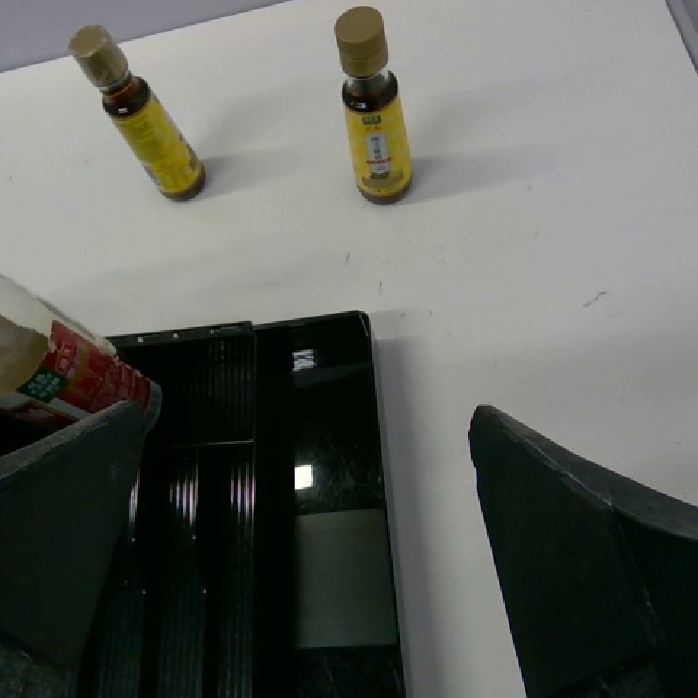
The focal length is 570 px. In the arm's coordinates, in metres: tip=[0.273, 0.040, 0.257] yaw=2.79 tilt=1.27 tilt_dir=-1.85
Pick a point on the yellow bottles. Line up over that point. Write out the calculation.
Yellow bottles: pixel (146, 124)
Where the gripper would land: (402, 514)
Gap right in the image ≈ -0.162 m
Gap up in the image ≈ 0.265 m
Image right, in the arm's axes = (cos(yaw), sin(yaw)) = (cos(2.79), sin(2.79)) = (-0.939, 0.344)
Image up, in the arm's axes = (-sin(yaw), cos(yaw)) = (-0.344, -0.939)
Move = gap right × image right + gap up × image up = -0.162 × (-0.939, 0.344) + 0.265 × (-0.344, -0.939) = (0.061, -0.305) m
Goal = tip + move = (0.273, 0.040) + (0.061, -0.305) = (0.334, -0.265) m
Length of the move = √(0.061² + (-0.305)²) = 0.311 m
Lined up to begin with (within 0.02 m)? 0.311 ≥ 0.02, so no
